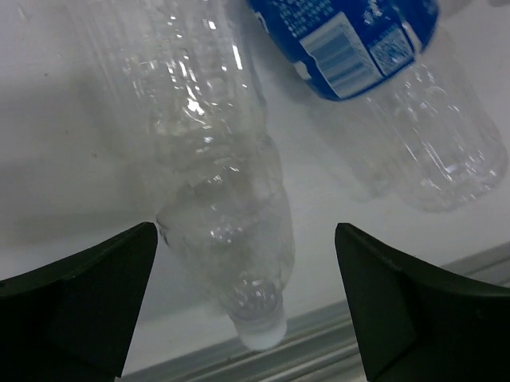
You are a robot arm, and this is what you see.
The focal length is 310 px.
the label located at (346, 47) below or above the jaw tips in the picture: Above
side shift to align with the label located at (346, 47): Right 0.043 m
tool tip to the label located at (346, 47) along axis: 0.047 m
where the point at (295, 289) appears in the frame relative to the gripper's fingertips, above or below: Below
